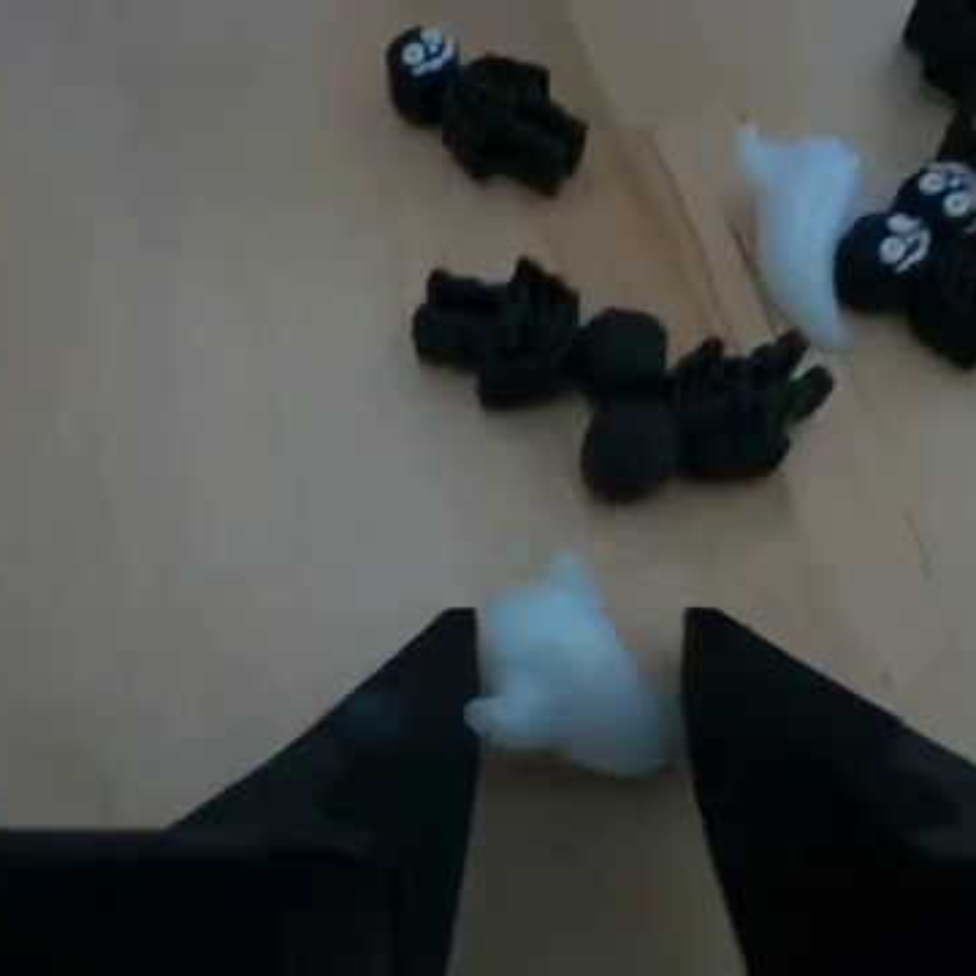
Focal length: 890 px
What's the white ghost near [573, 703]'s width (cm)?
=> The breadth of the white ghost near [573, 703] is about 1.8 cm.
